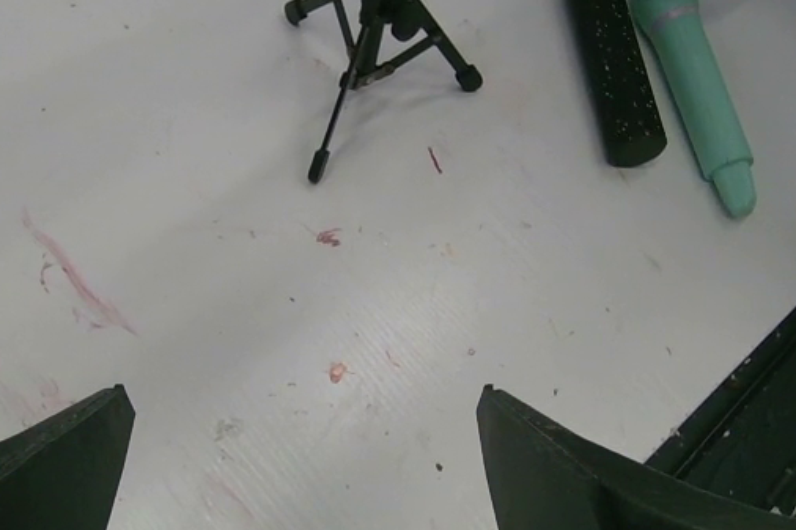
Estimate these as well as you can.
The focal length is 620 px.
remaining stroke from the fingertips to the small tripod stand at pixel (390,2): 30.7 cm
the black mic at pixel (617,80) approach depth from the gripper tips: 34.1 cm
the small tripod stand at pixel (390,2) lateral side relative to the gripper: Right
